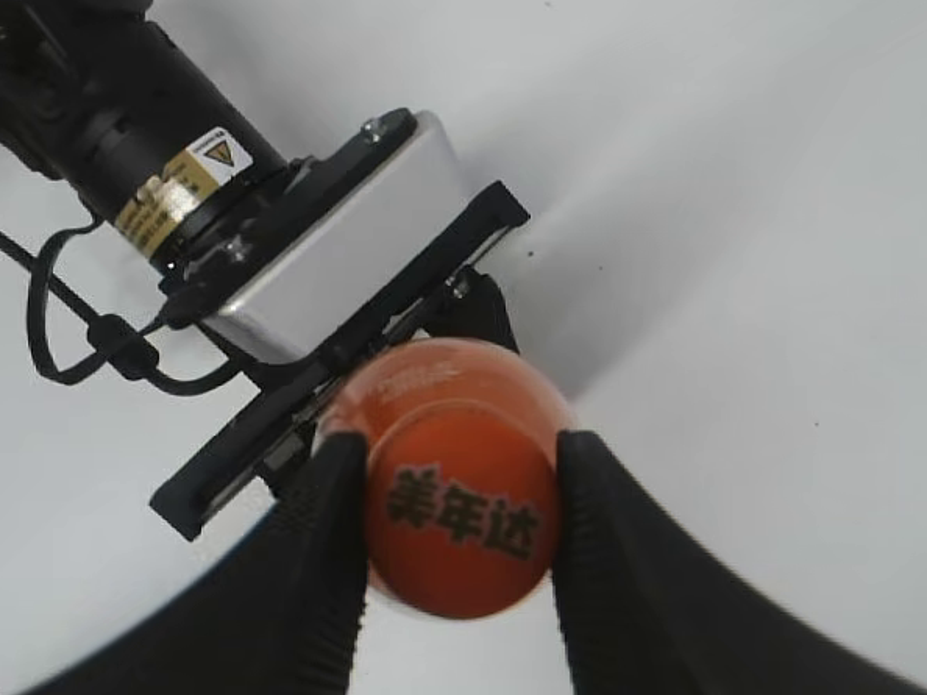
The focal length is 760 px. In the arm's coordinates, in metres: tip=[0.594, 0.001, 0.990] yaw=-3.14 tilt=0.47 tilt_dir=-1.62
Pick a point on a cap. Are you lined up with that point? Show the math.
Cap: at (464, 519)
Where the gripper would land: (465, 497)
Error right in the image: about -0.001 m
Error up in the image: about -0.001 m
Image right, in the arm's axes = (cos(yaw), sin(yaw)) = (cos(-3.14), sin(-3.14)) = (-1.000, -0.002)
Image up, in the arm's axes = (-sin(yaw), cos(yaw)) = (0.002, -1.000)
Move = error right * image right + error up * image up = -0.001 * (-1.000, -0.002) + (-0.001) * (0.002, -1.000) = (0.001, 0.001) m
New position = tip + move = (0.594, 0.001) + (0.001, 0.001) = (0.595, 0.002) m
Length of the move = sqrt(0.001^2 + 0.001^2) = 0.001 m
Lined up (within 0.02 m)? 0.001 < 0.02, so yes
